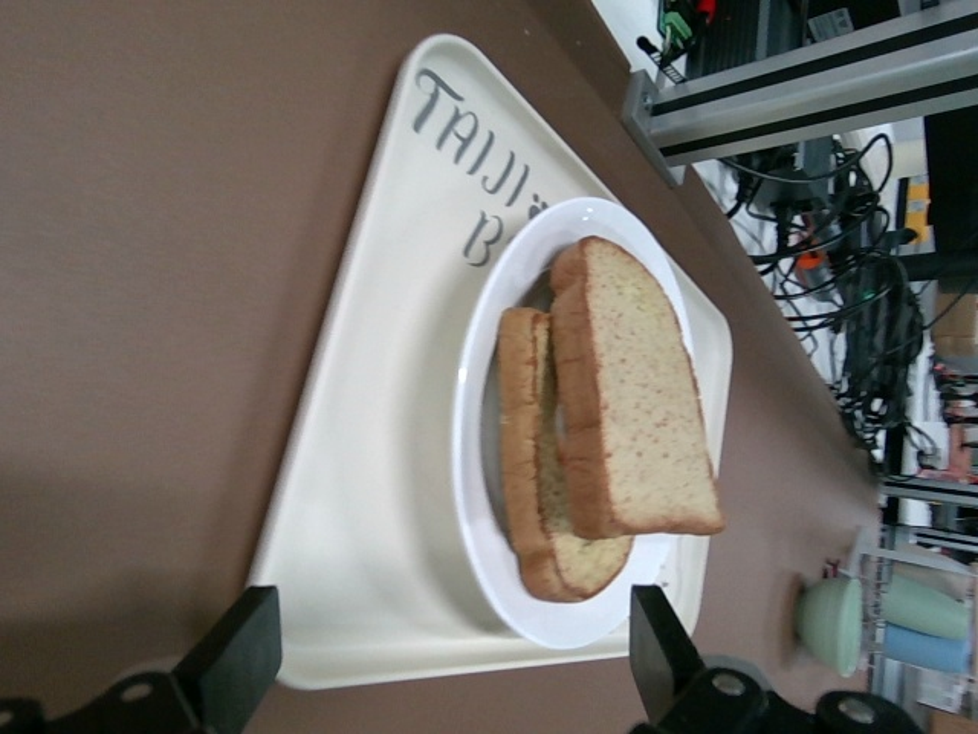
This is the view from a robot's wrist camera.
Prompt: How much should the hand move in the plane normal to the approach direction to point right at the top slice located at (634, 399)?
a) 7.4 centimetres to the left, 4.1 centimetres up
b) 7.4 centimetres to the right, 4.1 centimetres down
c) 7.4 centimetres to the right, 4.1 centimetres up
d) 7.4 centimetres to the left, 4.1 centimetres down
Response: c

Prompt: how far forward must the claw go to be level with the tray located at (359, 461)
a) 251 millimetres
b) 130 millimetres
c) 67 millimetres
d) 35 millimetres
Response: c

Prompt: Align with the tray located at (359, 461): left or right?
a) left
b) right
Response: a

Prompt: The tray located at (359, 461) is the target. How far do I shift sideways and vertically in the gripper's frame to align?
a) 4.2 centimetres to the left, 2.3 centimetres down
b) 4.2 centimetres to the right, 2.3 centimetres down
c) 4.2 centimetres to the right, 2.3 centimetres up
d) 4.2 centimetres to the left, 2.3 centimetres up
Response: d

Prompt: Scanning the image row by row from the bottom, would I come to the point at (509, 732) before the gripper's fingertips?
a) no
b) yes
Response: b

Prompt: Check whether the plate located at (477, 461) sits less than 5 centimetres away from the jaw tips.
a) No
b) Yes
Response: a

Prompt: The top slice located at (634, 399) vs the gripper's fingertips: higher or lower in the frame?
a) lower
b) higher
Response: b

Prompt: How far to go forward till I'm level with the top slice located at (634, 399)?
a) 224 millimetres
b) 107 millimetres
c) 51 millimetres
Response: b

